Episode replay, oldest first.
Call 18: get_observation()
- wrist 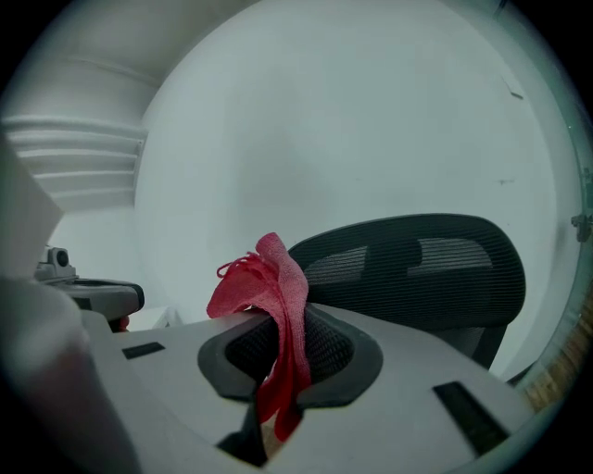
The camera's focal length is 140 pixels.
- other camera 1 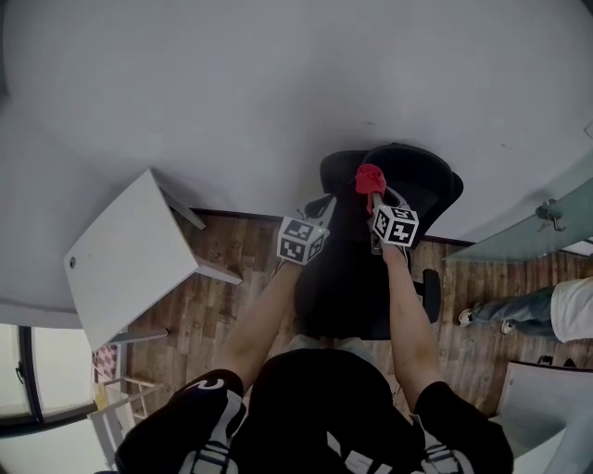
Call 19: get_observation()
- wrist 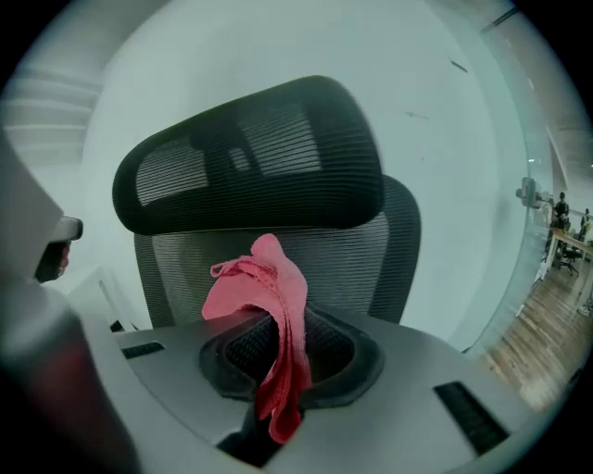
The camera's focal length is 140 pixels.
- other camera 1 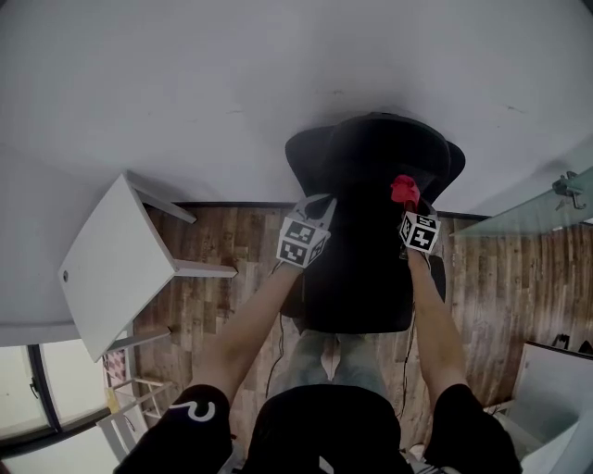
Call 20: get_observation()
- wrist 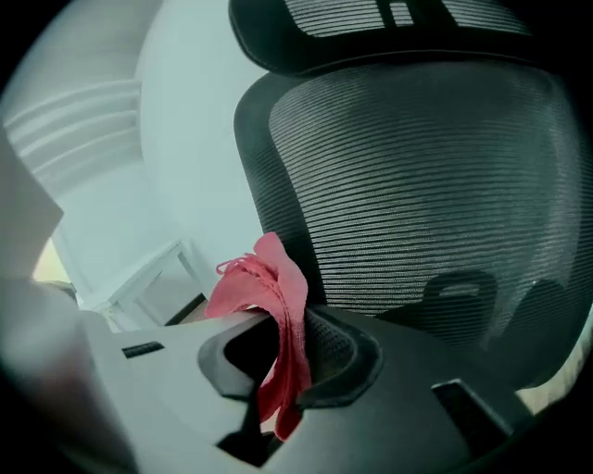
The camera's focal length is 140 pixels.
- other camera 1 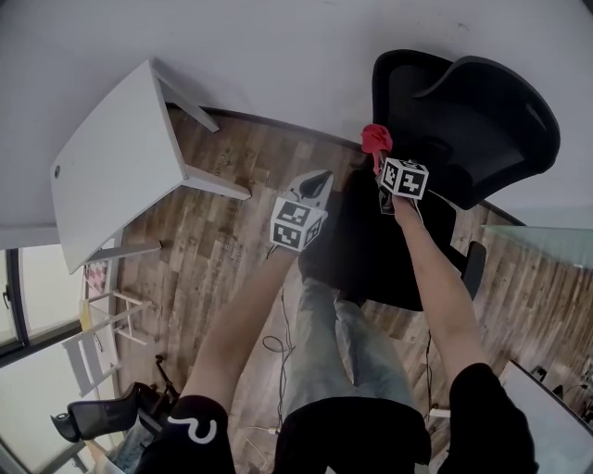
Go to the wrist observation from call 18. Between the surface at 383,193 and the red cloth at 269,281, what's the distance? That's roughly 0.244 m.
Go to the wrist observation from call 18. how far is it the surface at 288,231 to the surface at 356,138 Estimated: 0.234 m.
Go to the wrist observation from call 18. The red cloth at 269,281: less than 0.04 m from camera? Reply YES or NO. NO
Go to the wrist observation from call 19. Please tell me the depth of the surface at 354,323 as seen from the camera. 0.065 m from the camera.
